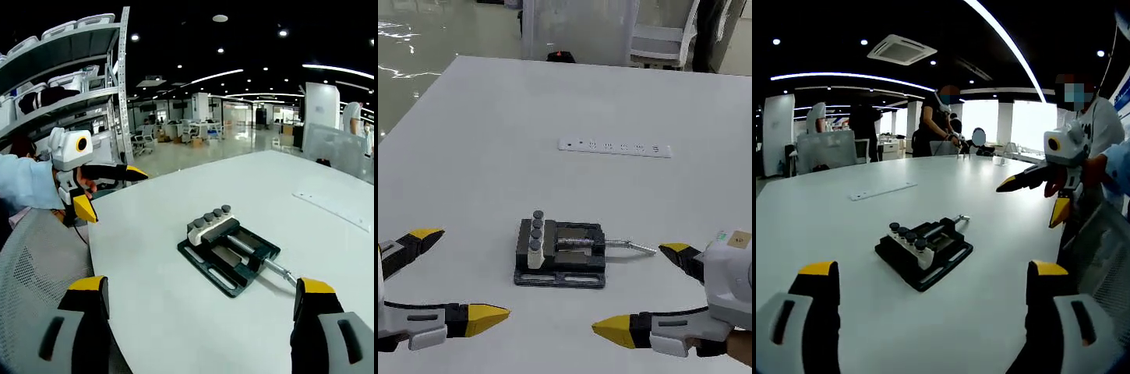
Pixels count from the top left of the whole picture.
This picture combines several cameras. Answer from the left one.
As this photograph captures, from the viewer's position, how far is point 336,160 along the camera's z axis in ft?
2.333

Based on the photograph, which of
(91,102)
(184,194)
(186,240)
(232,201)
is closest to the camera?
(186,240)

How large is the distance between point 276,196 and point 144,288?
1.435 ft

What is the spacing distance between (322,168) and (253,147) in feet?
12.281

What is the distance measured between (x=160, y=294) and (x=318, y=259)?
292mm

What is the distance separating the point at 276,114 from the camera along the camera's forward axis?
4941mm

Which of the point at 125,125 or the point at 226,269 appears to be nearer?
the point at 226,269

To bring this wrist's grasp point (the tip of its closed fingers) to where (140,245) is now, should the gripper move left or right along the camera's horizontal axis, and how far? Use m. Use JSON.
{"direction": "left", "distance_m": 0.113}

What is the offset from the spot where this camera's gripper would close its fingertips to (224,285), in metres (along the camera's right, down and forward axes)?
(0.038, 0.076, 0.088)

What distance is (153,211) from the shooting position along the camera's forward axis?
0.433 m

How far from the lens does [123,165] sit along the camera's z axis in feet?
0.997

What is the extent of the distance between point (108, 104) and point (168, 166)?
7.297 feet

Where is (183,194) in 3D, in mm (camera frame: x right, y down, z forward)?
(-11, 23, 512)

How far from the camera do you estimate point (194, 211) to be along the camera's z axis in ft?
1.372

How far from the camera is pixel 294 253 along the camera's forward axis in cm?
24.4

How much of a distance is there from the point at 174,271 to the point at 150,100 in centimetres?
618.6

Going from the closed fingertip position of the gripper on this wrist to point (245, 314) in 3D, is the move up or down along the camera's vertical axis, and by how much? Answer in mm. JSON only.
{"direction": "down", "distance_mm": 102}

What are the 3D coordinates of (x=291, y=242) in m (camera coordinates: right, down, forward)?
(0.214, 0.111, 0.274)

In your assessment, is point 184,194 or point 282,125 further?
point 282,125

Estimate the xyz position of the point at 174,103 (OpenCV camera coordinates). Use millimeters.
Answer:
(-501, -3083, 5553)

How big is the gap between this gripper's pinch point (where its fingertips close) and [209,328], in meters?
0.115

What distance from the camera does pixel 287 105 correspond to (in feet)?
15.351

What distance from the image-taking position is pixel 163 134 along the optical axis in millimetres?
5377

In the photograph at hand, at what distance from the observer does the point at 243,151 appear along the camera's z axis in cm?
391.4

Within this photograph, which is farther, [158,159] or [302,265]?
[158,159]

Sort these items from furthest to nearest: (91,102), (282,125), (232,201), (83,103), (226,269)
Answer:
(282,125)
(91,102)
(83,103)
(232,201)
(226,269)

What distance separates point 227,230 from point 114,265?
0.224 m
